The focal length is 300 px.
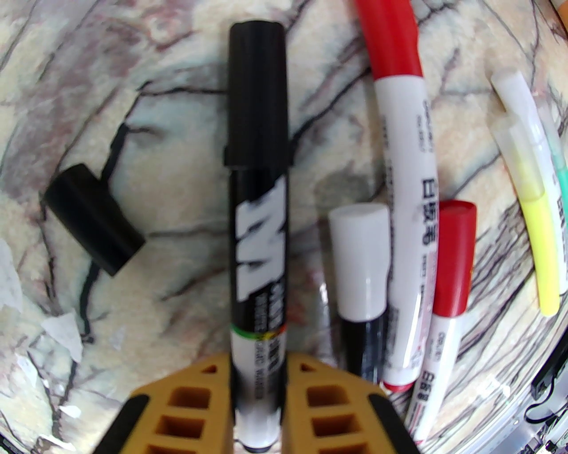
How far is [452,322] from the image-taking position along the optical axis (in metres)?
0.080

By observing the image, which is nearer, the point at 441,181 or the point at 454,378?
the point at 441,181

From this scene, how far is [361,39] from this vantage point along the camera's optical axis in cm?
7.4

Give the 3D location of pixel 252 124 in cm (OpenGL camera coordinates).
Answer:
(-0.1, 2.0, -6.3)

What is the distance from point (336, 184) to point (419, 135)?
2.8 centimetres

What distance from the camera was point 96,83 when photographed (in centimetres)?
7.2

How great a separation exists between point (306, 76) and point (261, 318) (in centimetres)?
6.6

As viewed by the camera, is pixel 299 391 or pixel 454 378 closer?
pixel 299 391

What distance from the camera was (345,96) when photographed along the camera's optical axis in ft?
0.254

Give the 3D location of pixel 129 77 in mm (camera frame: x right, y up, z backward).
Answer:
(-37, 41, -72)

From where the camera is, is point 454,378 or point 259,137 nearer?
point 259,137

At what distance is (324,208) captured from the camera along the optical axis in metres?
0.084

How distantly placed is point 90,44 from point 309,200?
0.279 ft

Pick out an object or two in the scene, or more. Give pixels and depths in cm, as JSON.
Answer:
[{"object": "loose black cap", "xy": [92, 217], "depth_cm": 6.9}, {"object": "black marker", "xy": [257, 230], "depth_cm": 6.6}, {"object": "white cap", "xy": [362, 261], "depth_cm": 7.4}]

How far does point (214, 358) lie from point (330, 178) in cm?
6.4

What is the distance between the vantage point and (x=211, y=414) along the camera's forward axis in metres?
0.055

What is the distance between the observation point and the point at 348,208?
0.076 metres

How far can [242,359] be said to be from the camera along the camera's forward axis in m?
0.074
